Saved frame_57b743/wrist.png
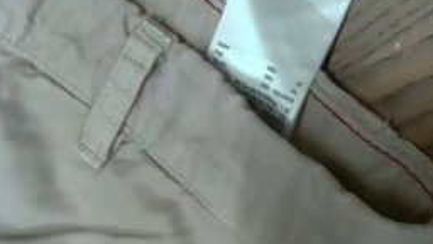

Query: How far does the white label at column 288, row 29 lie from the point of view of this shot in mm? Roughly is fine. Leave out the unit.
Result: 167
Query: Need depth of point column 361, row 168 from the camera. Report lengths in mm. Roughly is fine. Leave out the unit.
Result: 166
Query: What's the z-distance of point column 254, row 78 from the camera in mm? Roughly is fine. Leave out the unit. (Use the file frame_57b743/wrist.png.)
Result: 173
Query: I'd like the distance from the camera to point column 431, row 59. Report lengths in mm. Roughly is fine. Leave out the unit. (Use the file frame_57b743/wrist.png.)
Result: 154
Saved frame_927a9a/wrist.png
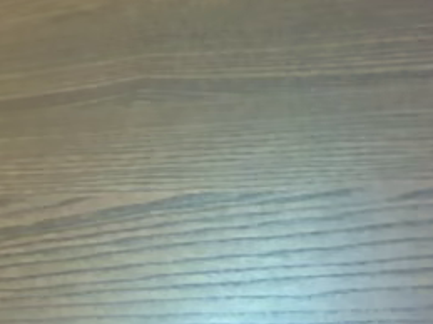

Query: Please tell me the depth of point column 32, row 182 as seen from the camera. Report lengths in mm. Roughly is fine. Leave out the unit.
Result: 426
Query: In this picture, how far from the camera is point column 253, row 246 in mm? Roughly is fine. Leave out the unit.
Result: 391
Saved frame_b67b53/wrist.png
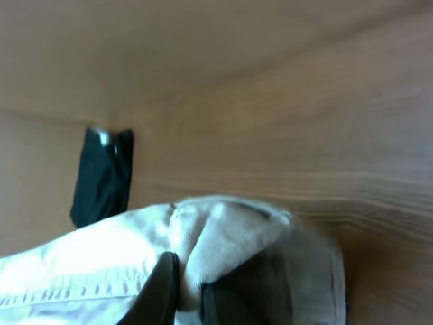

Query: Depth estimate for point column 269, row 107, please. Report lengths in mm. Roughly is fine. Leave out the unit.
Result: 341
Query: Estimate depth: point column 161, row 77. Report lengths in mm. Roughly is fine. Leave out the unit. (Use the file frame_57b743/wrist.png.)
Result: 184
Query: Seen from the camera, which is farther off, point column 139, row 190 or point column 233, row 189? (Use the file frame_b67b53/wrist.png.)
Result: point column 139, row 190
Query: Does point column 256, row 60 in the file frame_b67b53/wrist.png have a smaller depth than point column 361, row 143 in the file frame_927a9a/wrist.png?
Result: yes
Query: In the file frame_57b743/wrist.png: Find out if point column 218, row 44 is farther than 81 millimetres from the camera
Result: yes
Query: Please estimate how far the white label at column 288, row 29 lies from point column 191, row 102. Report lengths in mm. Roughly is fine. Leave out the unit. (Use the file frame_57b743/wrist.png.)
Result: 39
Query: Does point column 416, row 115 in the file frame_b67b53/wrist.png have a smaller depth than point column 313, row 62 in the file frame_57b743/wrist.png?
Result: no
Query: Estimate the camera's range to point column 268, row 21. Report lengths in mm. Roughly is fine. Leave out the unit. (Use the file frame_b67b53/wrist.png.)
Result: 272
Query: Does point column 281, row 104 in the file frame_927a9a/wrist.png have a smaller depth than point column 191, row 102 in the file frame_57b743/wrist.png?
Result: no
